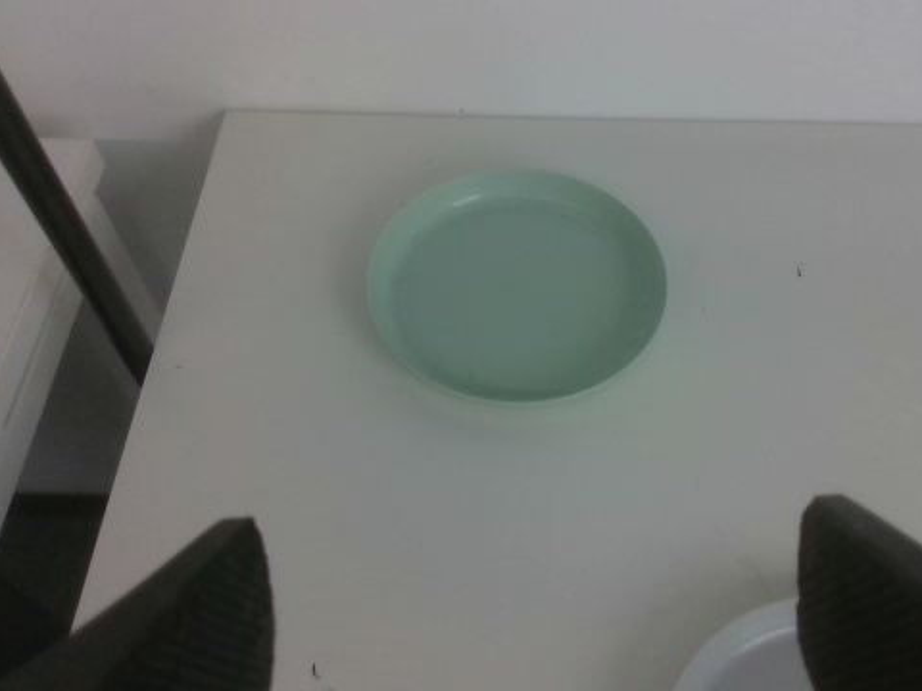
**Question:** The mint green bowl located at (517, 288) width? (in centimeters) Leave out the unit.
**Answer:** 18.7

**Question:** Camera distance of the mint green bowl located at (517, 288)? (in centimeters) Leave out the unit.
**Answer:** 56.0

